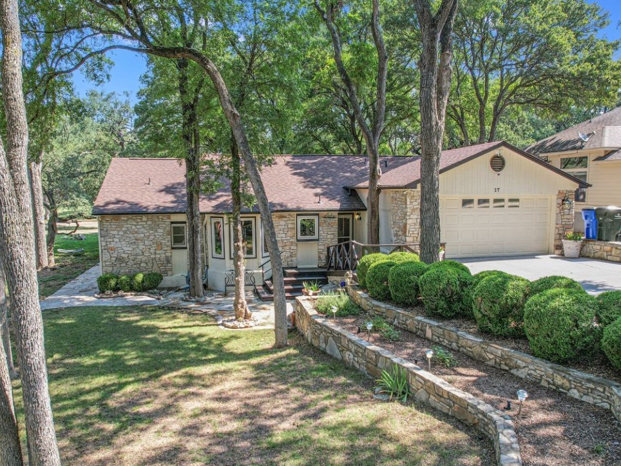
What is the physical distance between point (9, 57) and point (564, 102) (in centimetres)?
2335

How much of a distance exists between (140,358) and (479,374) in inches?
241

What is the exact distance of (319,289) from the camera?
12.7 meters

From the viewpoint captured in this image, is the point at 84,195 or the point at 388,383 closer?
the point at 388,383

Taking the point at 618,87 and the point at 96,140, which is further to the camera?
the point at 96,140

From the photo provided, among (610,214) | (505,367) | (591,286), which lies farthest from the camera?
(610,214)

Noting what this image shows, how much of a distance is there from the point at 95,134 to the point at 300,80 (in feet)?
70.7

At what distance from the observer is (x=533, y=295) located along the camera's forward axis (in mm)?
5960

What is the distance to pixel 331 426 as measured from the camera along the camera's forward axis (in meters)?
5.17

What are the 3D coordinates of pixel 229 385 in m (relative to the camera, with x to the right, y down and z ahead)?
(-1.31, 2.44, 6.90)

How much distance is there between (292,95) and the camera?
34.0ft

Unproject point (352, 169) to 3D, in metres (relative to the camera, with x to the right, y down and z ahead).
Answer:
(1.73, -2.65, 18.19)

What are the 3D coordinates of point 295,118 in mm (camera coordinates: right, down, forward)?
(-387, -2886, 10872)

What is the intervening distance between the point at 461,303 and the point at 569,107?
64.7 ft

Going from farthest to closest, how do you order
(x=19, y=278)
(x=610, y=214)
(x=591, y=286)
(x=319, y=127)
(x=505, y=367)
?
(x=319, y=127) > (x=610, y=214) > (x=591, y=286) > (x=505, y=367) > (x=19, y=278)

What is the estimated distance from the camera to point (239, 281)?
35.1ft

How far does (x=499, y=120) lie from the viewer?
3117 cm

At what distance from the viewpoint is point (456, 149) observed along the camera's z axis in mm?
15960

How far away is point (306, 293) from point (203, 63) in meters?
6.34

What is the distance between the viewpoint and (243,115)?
10222 millimetres

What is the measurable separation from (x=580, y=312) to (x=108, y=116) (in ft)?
133

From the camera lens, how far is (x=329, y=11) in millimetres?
13131

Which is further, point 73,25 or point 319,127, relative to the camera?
point 319,127
